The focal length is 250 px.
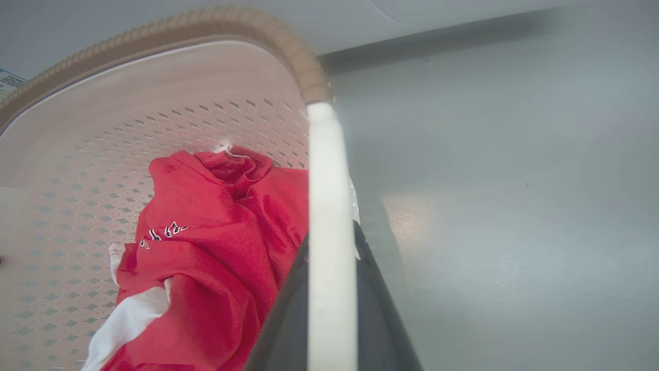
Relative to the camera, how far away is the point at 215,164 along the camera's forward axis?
7.54 inches

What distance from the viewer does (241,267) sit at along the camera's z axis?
168mm
